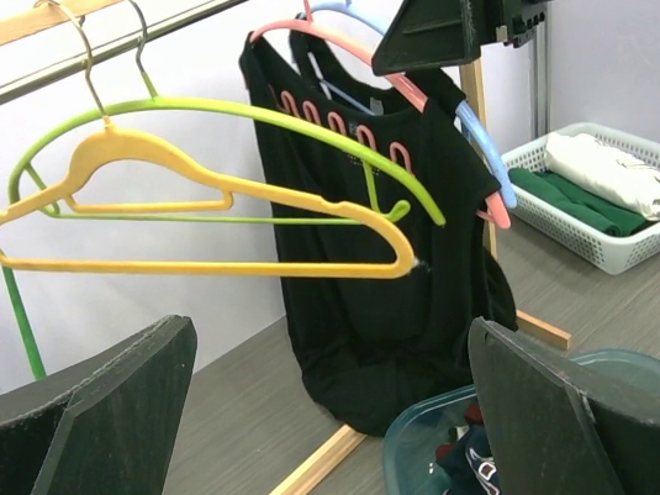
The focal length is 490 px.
Work out whether the spot at <312, 63> or the spot at <291, 288> is the more distant one.
Options: the spot at <312, 63> | the spot at <291, 288>
Answer: the spot at <291, 288>
What is the direct line distance between the spot at <312, 63> and the spot at <648, 388>?
Options: 52 cm | 88 cm
Answer: 52 cm
How far from the camera would you say the spot at <132, 72> is?
Options: 102 cm | 65 cm | 42 cm | 27 cm
Answer: 65 cm
Camera-to-spot at <648, 388> range?
Options: 54 cm | 27 cm
Answer: 54 cm
